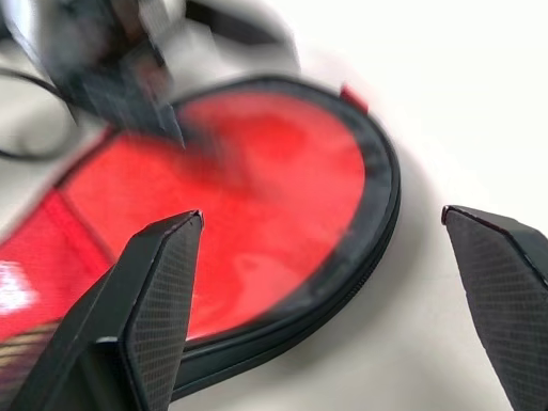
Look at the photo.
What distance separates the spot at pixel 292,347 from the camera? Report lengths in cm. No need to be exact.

It's about 18 centimetres away.

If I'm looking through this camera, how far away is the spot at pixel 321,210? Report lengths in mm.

The camera is 193 millimetres from the spot at pixel 321,210.

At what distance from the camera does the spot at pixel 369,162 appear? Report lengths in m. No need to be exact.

Maybe 0.21 metres.

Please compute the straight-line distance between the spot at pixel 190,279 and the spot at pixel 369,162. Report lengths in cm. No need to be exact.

Looks like 13 centimetres.

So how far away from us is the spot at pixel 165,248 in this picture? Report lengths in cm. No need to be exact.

8 centimetres, roughly.

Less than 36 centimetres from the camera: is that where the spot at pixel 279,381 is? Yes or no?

Yes

